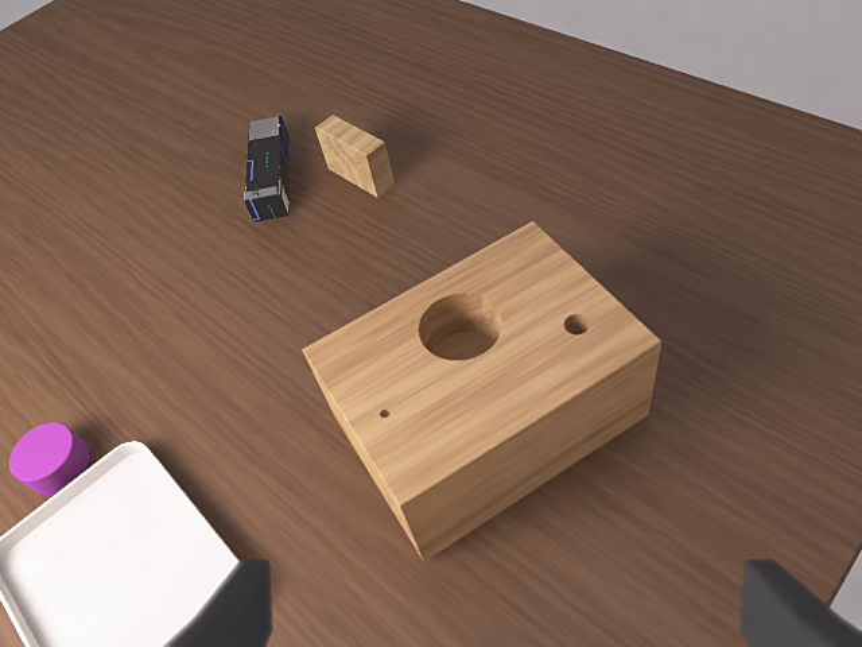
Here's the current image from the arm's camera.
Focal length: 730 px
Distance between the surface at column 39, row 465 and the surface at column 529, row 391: 28.9 centimetres
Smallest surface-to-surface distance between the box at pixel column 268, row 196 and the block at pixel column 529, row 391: 17.9 centimetres
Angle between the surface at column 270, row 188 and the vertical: 89°
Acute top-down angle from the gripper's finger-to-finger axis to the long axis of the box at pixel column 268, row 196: 83°
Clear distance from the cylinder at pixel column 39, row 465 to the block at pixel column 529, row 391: 15.3 centimetres
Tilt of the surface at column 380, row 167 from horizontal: 90°
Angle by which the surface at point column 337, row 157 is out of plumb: 0°
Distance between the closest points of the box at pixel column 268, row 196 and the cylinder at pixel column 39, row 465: 19.8 centimetres
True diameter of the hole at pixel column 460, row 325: 4.4 centimetres
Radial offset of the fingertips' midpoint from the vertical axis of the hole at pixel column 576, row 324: 18.9 centimetres
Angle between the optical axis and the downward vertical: 38°
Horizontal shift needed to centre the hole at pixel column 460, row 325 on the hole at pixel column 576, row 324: 5.9 centimetres
